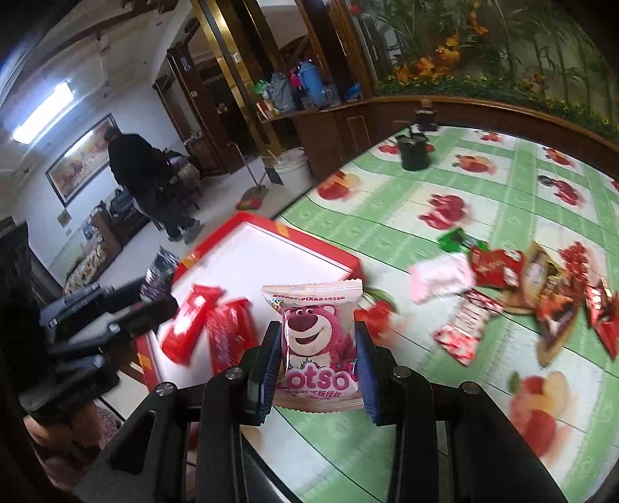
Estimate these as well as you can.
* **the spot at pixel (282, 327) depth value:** 110 millimetres
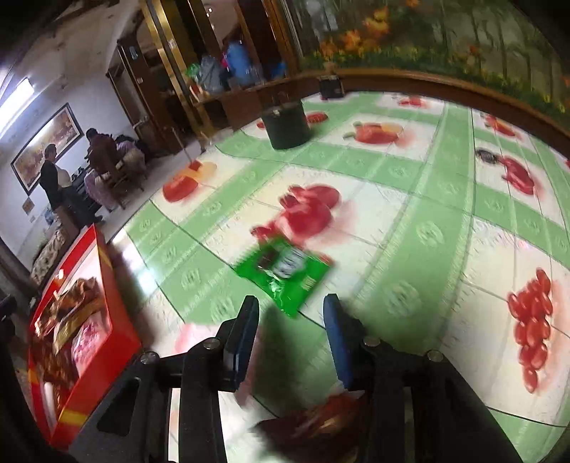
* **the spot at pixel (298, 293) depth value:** 129 millimetres
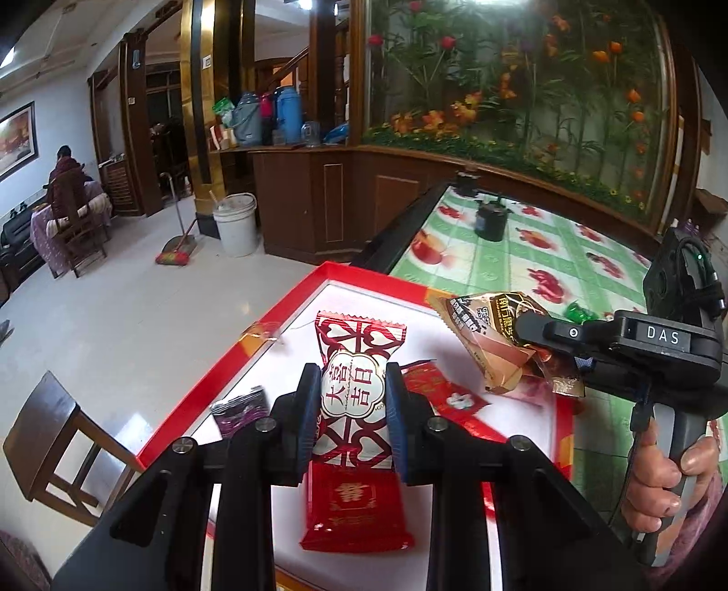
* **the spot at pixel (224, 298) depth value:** 1515 millimetres
